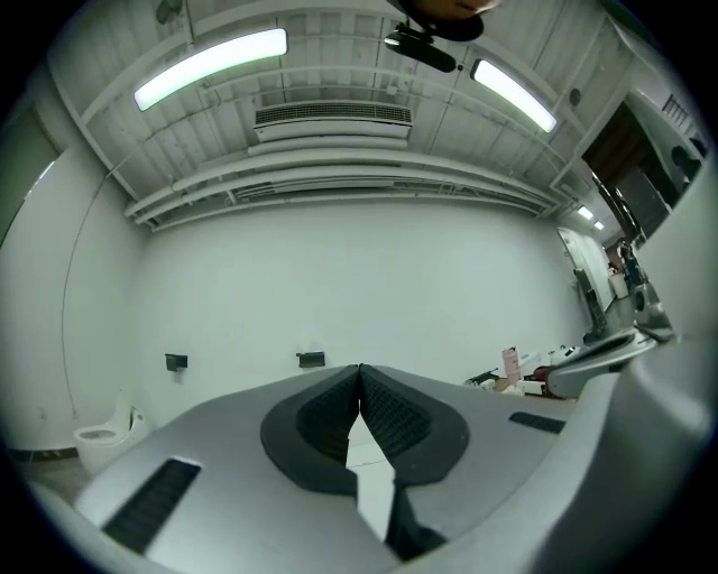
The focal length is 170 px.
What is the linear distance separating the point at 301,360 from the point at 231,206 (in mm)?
1703

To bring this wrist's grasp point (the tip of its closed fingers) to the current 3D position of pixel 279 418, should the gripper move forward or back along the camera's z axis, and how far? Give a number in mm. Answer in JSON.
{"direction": "back", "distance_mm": 56}

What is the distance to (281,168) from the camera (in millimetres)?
1344

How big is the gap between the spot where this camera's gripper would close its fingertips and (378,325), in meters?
1.12

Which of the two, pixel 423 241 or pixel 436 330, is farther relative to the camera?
pixel 423 241

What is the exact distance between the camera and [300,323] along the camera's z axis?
1.16 meters

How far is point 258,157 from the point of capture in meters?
1.11

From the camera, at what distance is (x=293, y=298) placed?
1.23m

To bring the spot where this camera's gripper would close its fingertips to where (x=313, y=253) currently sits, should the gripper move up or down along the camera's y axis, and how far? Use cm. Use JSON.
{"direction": "up", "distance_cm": 31.3}

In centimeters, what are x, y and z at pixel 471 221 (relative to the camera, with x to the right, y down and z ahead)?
(140.3, -77.5, 176.7)

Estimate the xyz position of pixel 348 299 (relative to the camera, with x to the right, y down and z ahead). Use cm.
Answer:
(-6.6, 11.5, 125.5)

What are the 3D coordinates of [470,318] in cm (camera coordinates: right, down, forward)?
(96.2, 29.3, 126.1)

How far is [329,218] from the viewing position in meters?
1.57

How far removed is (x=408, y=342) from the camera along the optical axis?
1.16 m

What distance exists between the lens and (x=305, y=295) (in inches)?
48.95

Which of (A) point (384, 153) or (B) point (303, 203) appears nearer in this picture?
(A) point (384, 153)

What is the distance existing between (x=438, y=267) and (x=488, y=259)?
70.3 centimetres

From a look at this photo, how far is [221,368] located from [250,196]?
1667mm

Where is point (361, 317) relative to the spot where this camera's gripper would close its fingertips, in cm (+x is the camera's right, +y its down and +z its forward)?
(2.6, 18.9, 109.8)

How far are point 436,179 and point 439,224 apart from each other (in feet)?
1.58

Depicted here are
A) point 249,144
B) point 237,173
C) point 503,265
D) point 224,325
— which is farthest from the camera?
point 503,265

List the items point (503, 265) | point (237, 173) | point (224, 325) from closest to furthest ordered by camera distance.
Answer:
point (224, 325) → point (237, 173) → point (503, 265)

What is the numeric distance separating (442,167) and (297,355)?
87.86 inches

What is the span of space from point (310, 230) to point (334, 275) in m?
0.53

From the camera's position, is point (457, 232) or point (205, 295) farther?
point (457, 232)

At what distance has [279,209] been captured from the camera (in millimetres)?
1590

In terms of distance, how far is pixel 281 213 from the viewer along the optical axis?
156.3 cm
